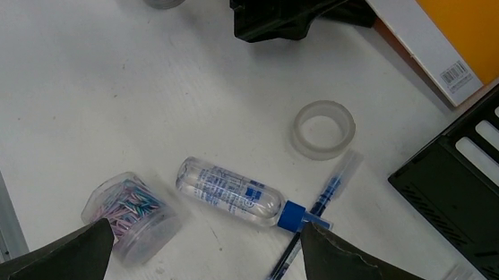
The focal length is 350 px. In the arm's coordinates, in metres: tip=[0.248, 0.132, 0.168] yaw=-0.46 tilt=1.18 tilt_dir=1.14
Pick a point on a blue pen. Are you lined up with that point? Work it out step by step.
Blue pen: pixel (352, 158)
Where the gripper would land if it went straight down: (228, 262)
Gap right in the picture ≈ 0.109 m
Gap up in the picture ≈ 0.089 m
Picture right, in the arm's axes = (cos(yaw), sin(yaw)) = (cos(-0.46), sin(-0.46)) = (0.896, -0.444)
Picture up, in the arm's axes = (-sin(yaw), cos(yaw)) = (0.444, 0.896)
Move = gap right × picture right + gap up × picture up = 0.109 × (0.896, -0.444) + 0.089 × (0.444, 0.896) = (0.137, 0.031) m
New position = tip + move = (0.248, 0.132) + (0.137, 0.031) = (0.385, 0.163) m
Distance to move = √(0.137² + 0.031²) = 0.140 m
Lined up (within 0.02 m)? 0.140 ≥ 0.02, so no
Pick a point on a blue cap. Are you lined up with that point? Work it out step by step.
Blue cap: pixel (290, 221)
Where the gripper would land if it went straight down: (228, 262)
Gap right in the picture ≈ 0.050 m
Gap up in the picture ≈ 0.029 m
Picture right, in the arm's axes = (cos(yaw), sin(yaw)) = (cos(-0.46), sin(-0.46)) = (0.896, -0.444)
Picture up, in the arm's axes = (-sin(yaw), cos(yaw)) = (0.444, 0.896)
Move = gap right × picture right + gap up × picture up = 0.050 × (0.896, -0.444) + 0.029 × (0.444, 0.896) = (0.058, 0.004) m
New position = tip + move = (0.248, 0.132) + (0.058, 0.004) = (0.306, 0.136) m
Distance to move = √(0.058² + 0.004²) = 0.058 m
Lined up (within 0.02 m)? 0.058 ≥ 0.02, so no
